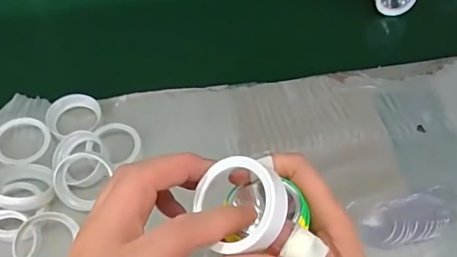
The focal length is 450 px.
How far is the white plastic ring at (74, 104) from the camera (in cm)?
47.1
